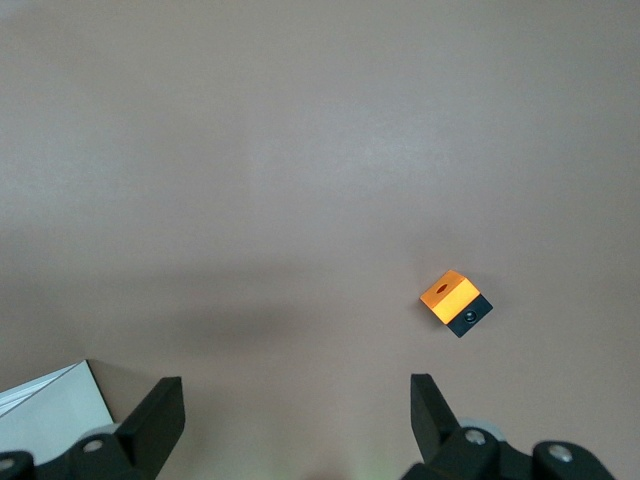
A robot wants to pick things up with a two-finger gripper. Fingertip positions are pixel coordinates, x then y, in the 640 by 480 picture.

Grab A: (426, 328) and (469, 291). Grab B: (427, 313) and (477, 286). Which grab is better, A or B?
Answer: B

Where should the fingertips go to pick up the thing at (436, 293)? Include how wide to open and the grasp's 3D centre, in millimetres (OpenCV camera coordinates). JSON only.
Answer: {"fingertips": [[435, 322], [477, 283]], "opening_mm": 90, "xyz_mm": [213, 98, 615]}

